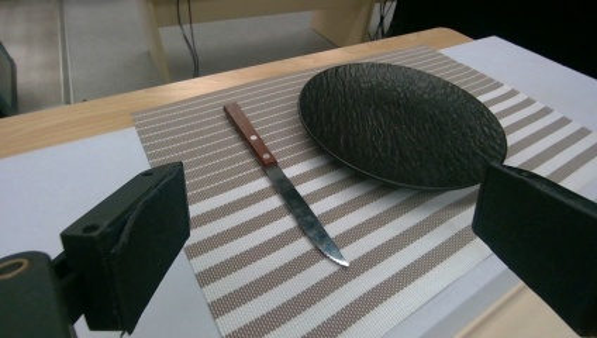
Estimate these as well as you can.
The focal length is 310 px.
At which pixel can you see a knife, and how far away, in metres?
[282, 185], 0.26 meters

